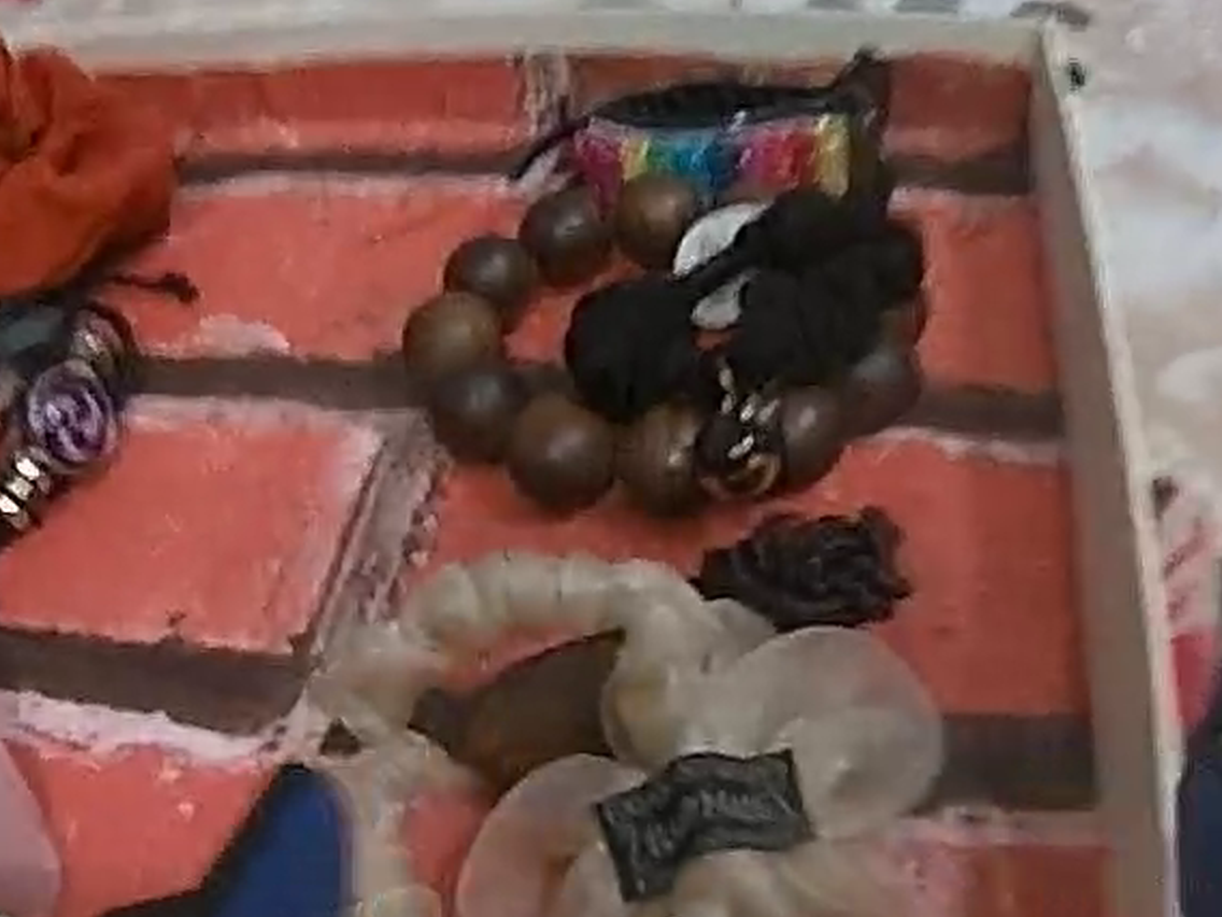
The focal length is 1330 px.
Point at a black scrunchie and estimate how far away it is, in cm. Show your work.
Location: (816, 276)
Edge pixels: (586, 400), (912, 234)
Apparent span = √((912 - 586)² + (400 - 234)²) = 366 px
True span ≈ 6.1 cm
Depth = focal length × true span / apparent span = 1330 × 6.1 / 366 = 22.2 cm
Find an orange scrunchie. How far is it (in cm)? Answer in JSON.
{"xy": [26, 168], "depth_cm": 26.5}
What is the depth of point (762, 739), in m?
0.17
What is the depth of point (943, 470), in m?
0.23
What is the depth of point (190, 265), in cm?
28.6
